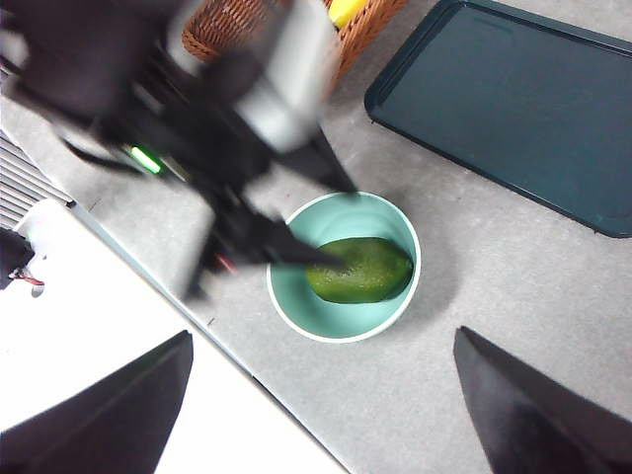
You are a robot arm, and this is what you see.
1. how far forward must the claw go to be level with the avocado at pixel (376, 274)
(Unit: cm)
19.3 cm
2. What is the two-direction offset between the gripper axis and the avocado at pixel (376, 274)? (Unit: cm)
right 3.9 cm, then down 7.4 cm
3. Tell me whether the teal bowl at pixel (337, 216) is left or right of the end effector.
right
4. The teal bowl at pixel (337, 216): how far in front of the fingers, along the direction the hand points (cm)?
25.3 cm
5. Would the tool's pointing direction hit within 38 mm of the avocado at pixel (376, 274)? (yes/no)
no
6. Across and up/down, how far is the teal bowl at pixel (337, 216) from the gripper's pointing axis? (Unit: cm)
right 1.1 cm, then down 4.9 cm
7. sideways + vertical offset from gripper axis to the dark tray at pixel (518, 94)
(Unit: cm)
right 17.3 cm, then up 4.5 cm
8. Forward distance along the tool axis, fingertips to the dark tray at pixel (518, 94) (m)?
0.312 m
